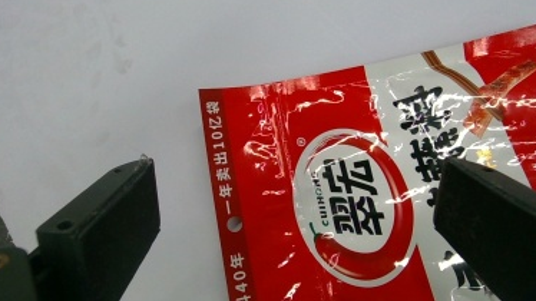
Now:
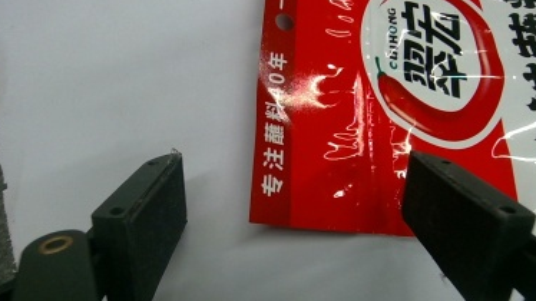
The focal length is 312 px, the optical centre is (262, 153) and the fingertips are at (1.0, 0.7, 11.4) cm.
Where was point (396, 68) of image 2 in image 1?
[327, 224]
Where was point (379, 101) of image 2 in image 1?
[317, 260]
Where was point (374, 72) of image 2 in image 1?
[311, 237]
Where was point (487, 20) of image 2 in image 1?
[391, 153]
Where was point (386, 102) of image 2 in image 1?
[324, 259]
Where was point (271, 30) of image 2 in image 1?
[226, 235]
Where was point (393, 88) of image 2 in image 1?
[327, 246]
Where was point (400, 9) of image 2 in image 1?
[321, 170]
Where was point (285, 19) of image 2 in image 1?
[234, 221]
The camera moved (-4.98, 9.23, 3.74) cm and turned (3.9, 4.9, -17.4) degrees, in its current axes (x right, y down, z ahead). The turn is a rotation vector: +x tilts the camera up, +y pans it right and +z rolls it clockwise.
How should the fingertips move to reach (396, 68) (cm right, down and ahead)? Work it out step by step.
Match in image 1: (327, 224)
Lens distortion: small
With the camera's turn undone = (327, 224) rotated by (-3.9, -4.9, 17.4) degrees = (273, 258)
Shift in y = 258 − 68 = 190 px
Pixels from centre = 258 − 153 = 105 px
Depth = (focal length × move down − pixels from centre × move ahead) ÷ shift = (312 × 9.23 − 105 × 3.74) ÷ 190 = (2879.76 − 392.7) ÷ 190 = 2487.06 ÷ 190 = 13.1 cm
Right of the camera = (x − centre x) × depth ÷ focal length = (396 − 262) × 13.1 ÷ 312 = 5.6 cm
Down from the camera = (y − centre y) × depth ÷ focal length = (68 − 153) × 13.1 ÷ 312 = -3.6 cm
Offset = (right, down, depth) − fingertips = (5.6, -3.6, 13.1) − (1.0, 0.7, 11.4) = (4.6, -4.3, 1.7) cm
Is that point where the fingertips would close? no
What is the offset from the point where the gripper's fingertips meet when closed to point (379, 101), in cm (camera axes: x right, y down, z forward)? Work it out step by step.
Match in image 1: (317, 260)
Lens distortion: small
With the camera's turn undone = (317, 260) rotated by (-3.9, -4.9, 17.4) degrees = (253, 291)
Shift in y = 291 − 101 = 190 px
Pixels from centre = 291 − 153 = 138 px
Depth = (focal length × move down − pixels from centre × move ahead) ÷ shift = (312 × 9.23 − 138 × 3.74) ÷ 190 = (2879.76 − 516.12) ÷ 190 = 2363.64 ÷ 190 = 12.4 cm
Right of the camera = (x − centre x) × depth ÷ focal length = (379 − 262) × 12.4 ÷ 312 = 4.6 cm
Down from the camera = (y − centre y) × depth ÷ focal length = (101 − 153) × 12.4 ÷ 312 = -2.1 cm
Offset = (right, down, depth) − fingertips = (4.6, -2.1, 12.4) − (1.0, 0.7, 11.4) = (3.6, -2.8, 1.0) cm
Is that point where the fingertips would close? no
